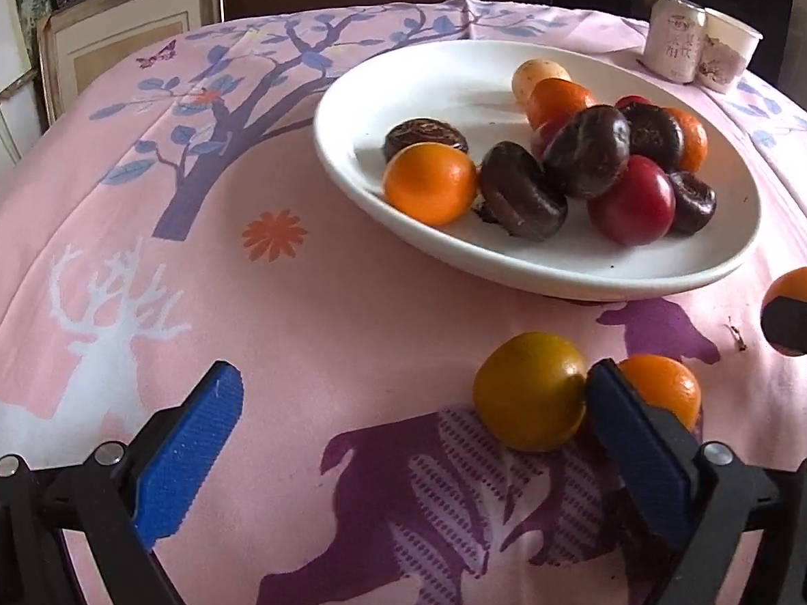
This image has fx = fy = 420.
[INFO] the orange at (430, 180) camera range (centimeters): 16
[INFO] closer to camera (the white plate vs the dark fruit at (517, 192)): dark fruit
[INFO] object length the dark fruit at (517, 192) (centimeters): 4
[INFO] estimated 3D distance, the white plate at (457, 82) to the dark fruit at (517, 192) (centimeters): 16
